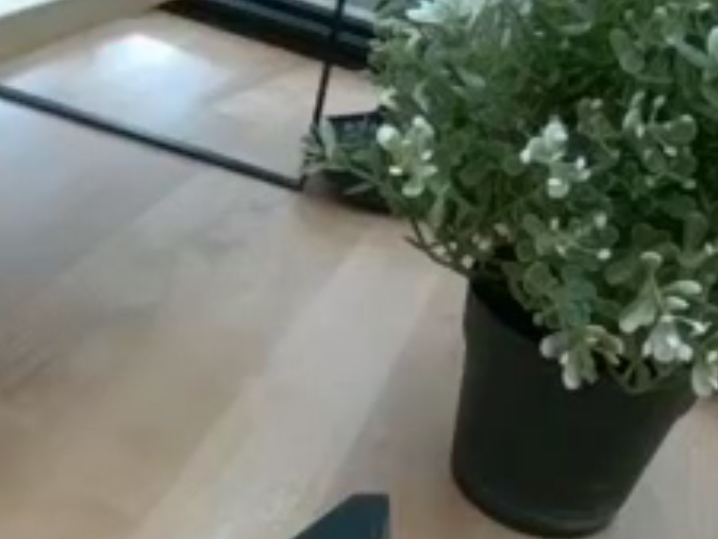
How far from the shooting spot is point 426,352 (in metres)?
0.424

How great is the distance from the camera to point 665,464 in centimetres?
38.3

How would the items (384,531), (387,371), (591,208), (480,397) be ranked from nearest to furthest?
1. (384,531)
2. (591,208)
3. (480,397)
4. (387,371)

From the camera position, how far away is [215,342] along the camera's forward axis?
0.400m

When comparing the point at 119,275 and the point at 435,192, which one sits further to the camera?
the point at 119,275

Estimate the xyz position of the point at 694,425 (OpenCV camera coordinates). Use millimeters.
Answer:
(139, 65, 412)

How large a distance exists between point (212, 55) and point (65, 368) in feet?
1.216

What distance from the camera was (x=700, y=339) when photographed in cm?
24.4

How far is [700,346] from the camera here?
24.3cm

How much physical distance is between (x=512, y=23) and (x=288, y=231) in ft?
0.806

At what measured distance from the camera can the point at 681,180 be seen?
24.3 cm

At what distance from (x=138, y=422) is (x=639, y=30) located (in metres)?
0.205

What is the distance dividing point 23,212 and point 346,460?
202 mm

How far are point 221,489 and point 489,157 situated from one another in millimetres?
138

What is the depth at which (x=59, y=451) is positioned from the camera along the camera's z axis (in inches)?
12.97

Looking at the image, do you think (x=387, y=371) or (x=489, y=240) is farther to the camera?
(x=387, y=371)

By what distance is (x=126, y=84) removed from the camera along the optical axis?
622 mm

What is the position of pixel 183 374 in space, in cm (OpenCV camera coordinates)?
(-6.2, 3.9, 37.9)

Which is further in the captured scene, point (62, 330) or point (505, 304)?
point (62, 330)

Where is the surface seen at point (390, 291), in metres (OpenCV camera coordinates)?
(0.016, 0.011, 0.464)

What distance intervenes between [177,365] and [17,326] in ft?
0.191

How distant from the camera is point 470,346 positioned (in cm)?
32.4

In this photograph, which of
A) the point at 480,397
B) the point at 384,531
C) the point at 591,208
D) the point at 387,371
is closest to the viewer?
the point at 384,531
